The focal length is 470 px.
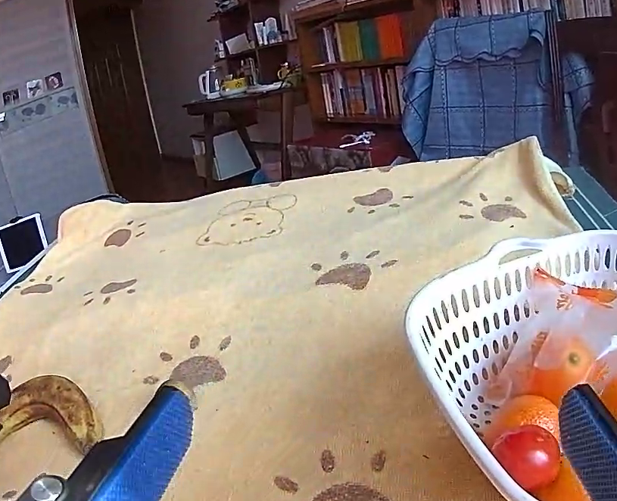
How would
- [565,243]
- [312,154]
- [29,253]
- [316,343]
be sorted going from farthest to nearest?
[312,154]
[29,253]
[316,343]
[565,243]

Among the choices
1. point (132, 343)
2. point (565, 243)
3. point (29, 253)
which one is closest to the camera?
point (565, 243)

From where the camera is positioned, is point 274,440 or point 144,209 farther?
point 144,209

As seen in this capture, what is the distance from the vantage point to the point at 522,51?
1106 mm

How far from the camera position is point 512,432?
6.24 inches

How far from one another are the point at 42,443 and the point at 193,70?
416.5 cm

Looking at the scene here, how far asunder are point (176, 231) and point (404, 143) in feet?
4.208

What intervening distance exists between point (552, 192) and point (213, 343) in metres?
0.354

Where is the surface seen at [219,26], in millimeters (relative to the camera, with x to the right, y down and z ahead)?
(-725, -1707, 3247)

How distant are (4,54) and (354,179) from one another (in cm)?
375.9

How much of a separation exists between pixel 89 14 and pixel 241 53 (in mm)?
3020

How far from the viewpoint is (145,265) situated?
0.493 meters

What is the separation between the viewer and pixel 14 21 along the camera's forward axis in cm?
286.3

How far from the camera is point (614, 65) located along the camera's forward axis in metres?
0.936

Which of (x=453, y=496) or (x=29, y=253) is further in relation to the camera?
(x=29, y=253)

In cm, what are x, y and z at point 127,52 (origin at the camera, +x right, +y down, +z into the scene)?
(-226.5, -238.7, 503.6)

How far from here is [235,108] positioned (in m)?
2.521

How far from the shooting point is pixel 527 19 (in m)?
1.062

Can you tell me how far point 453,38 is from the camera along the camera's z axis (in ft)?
4.226

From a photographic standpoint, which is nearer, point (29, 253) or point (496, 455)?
point (496, 455)

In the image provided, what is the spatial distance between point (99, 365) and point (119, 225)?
304 millimetres

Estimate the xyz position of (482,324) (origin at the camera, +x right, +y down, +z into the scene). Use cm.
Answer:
(9.5, 4.1, 24.3)

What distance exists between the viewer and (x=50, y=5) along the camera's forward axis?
2.998 m
